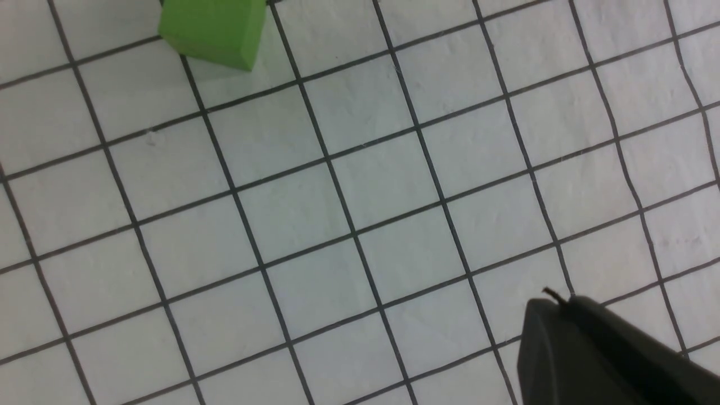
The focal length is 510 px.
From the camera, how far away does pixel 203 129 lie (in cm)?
24.5

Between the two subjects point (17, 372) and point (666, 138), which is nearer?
point (17, 372)

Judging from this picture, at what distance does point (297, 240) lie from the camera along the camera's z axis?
9.79 inches

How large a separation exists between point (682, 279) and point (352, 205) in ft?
0.59

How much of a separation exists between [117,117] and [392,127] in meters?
0.13

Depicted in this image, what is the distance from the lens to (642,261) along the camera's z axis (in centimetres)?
26.8

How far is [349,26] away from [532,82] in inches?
3.88

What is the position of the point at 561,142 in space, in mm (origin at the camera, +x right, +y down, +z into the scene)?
(103, -35, 265)

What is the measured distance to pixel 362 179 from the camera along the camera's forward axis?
253mm

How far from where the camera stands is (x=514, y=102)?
263 millimetres

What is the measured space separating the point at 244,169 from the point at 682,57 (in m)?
0.24

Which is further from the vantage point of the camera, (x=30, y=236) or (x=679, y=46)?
(x=679, y=46)

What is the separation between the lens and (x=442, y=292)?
0.840ft

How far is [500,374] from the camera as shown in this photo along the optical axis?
10.16 inches

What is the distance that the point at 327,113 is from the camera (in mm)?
252

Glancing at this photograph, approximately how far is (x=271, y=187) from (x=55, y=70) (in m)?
0.11

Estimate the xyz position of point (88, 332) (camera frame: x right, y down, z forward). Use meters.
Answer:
(-0.128, 0.057, 0.238)

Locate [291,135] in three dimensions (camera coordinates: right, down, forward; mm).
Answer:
(-35, -36, 250)

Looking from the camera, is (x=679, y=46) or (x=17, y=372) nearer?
(x=17, y=372)

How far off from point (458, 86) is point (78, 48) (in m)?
0.18

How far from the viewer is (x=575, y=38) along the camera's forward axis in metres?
0.27
